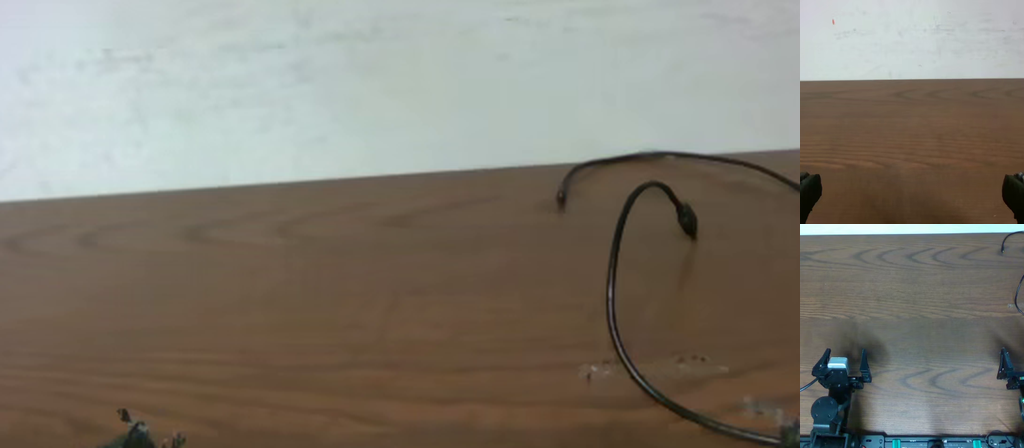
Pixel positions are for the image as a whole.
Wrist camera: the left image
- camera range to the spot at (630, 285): 40.9cm
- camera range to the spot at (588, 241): 47.0cm
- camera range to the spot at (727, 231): 44.9cm
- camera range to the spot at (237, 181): 67.6cm
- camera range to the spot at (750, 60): 52.8cm
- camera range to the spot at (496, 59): 56.8cm
